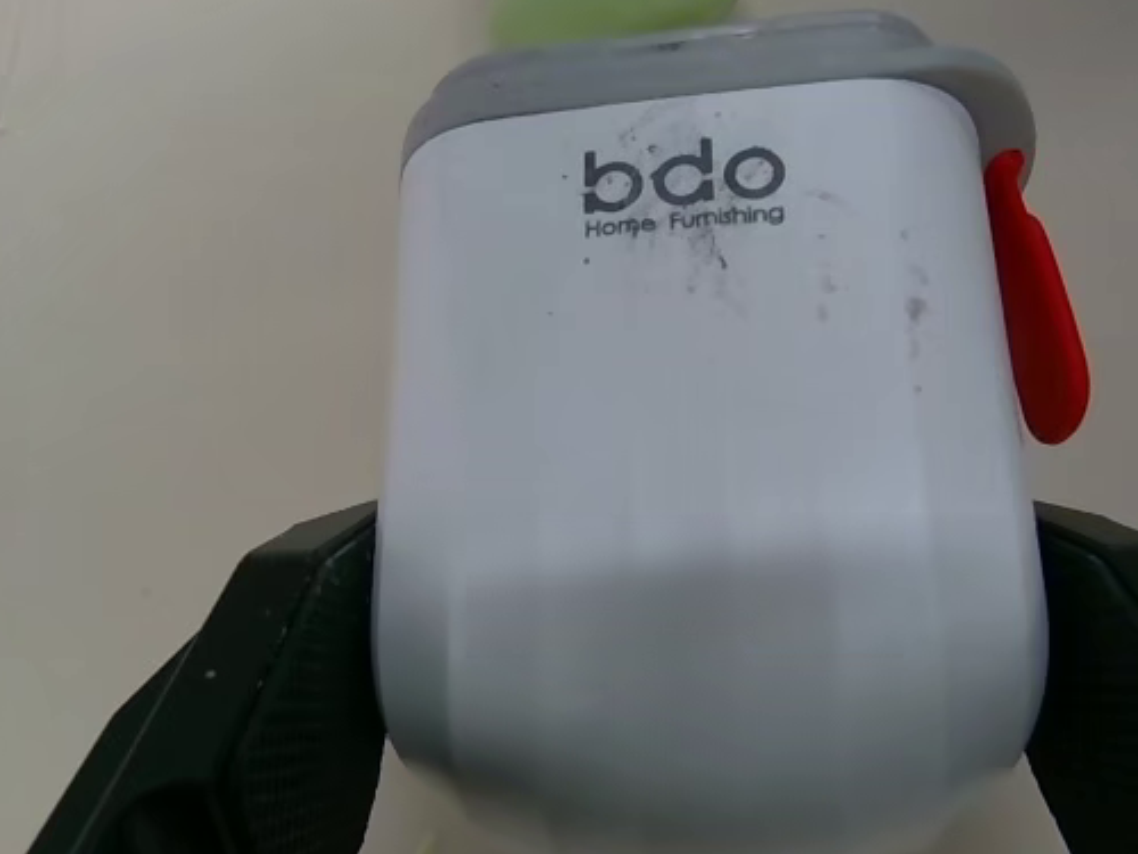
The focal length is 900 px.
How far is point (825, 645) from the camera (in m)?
0.07
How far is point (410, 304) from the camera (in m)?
0.09
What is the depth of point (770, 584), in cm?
7.2
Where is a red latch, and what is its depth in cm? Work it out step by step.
Pixel: (1036, 317)
Edges: (1010, 152), (1063, 441)
Size in pixels = sqrt((1063 - 1010)^2 + (441 - 152)^2) = 294 px
True size ≈ 3.4 cm
Distance from the camera = focal length * true size / size in pixels = 900 * 3.4 / 294 = 10.4 cm
